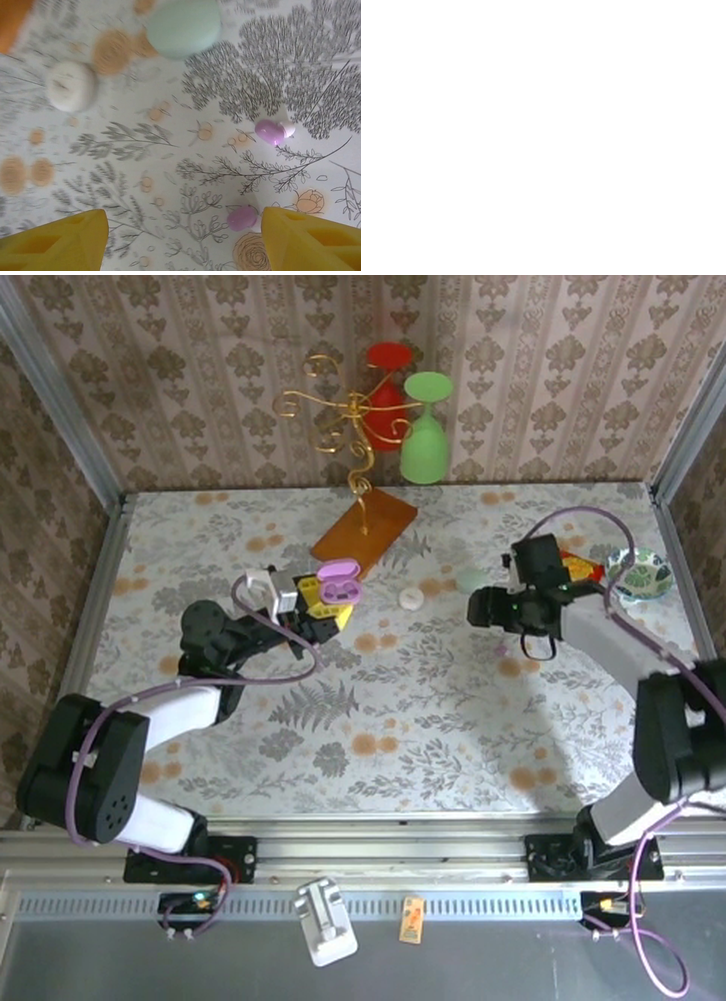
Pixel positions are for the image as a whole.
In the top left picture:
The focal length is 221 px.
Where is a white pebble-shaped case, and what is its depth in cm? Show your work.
Location: (70, 86)
Edges: (45, 86), (97, 86)
Apparent size = 97 - 45 = 52 px
Physical size ~ 4.8 cm
Distance = focal length * physical size / apparent size = 221 * 4.8 / 52 = 20.4 cm
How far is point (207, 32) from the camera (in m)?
0.165
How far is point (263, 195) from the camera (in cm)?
16.9
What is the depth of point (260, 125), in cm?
16.5
